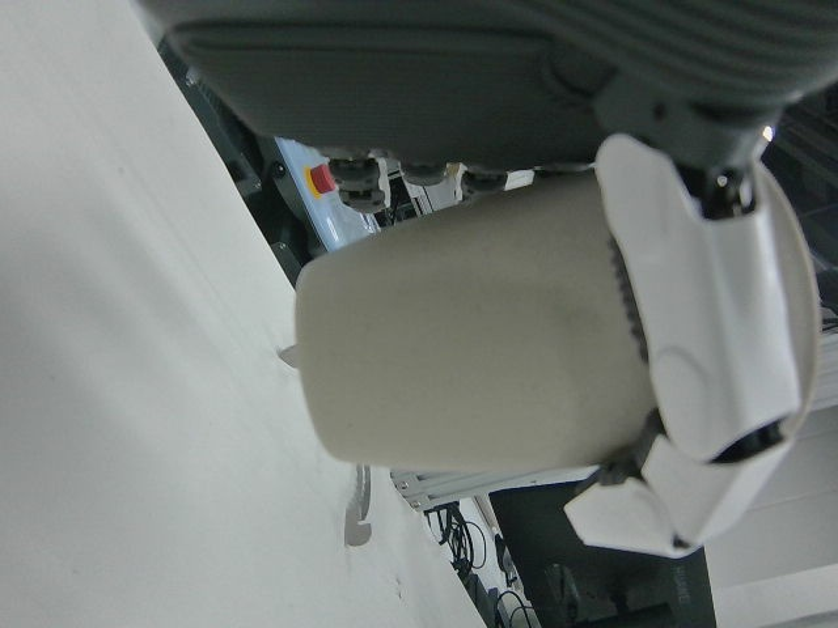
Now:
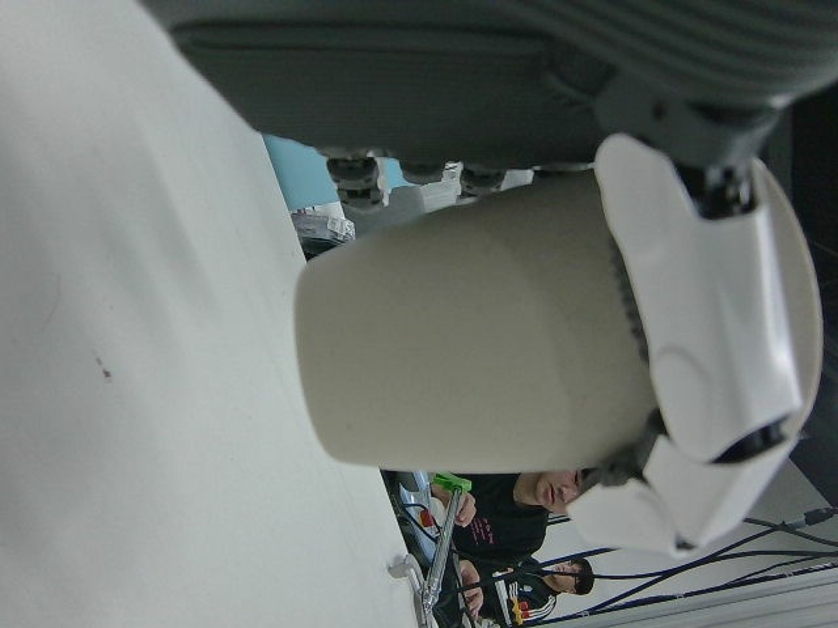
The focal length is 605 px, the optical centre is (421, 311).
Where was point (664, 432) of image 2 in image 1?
on the gripper
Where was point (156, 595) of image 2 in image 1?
out of view
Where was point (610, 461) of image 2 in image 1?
on the gripper
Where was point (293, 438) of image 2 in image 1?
[27, 130]
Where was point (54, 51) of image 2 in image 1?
out of view
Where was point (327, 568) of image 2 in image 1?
[115, 313]
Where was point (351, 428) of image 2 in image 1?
moved
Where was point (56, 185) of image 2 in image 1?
out of view
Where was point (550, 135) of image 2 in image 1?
on the gripper
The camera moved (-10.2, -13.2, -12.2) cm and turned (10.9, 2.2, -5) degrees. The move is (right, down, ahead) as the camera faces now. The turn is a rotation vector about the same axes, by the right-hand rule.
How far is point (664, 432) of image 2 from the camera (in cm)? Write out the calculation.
Same point in image 1: it moves with the camera, so can't triangulate
Depth by eye ≈ 9.1 cm
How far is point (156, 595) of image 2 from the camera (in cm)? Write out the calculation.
Same point in image 1: out of view, so can't triangulate
Depth by eye ≈ 22.6 cm
